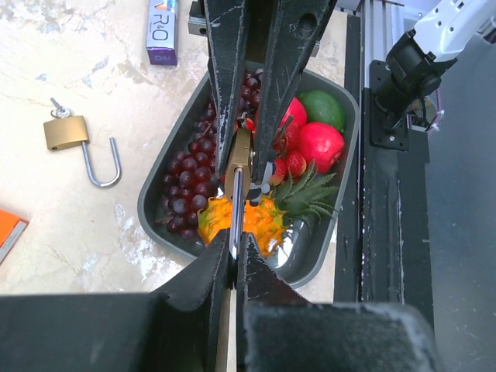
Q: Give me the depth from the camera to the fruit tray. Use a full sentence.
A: The fruit tray lies at roughly 43.7 cm from the camera.
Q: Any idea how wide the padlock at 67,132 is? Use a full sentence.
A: The breadth of the padlock at 67,132 is about 5.7 cm.
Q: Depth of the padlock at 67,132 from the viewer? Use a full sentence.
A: From the lens, the padlock at 67,132 is about 45.2 cm away.
